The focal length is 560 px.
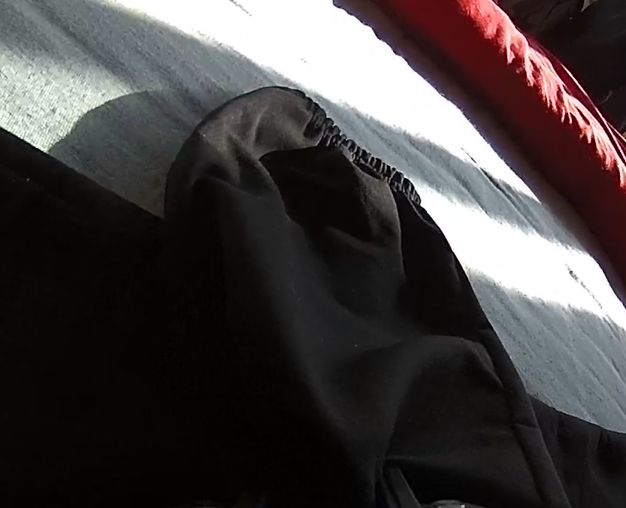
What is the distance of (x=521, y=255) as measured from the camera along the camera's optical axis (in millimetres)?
475

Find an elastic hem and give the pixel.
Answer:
(370, 162)

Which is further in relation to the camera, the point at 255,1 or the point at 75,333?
the point at 255,1

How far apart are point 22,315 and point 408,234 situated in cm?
18.6

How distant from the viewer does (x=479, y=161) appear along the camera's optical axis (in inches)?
21.32

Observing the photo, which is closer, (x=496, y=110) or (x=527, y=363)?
(x=527, y=363)

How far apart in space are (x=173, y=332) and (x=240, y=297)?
0.080 feet

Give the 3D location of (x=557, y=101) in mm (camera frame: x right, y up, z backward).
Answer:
(335, 225, -714)

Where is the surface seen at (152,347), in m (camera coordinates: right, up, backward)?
(-0.046, -0.025, -0.153)

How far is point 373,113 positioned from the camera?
415 millimetres

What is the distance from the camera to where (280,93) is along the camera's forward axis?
260 mm

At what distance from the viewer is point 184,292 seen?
0.507 feet

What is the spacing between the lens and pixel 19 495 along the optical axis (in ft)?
0.362

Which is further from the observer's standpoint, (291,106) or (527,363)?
(527,363)

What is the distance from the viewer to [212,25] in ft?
1.051

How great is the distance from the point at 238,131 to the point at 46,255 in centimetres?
10.1

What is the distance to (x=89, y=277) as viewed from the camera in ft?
0.492

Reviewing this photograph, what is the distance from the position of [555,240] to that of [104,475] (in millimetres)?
581
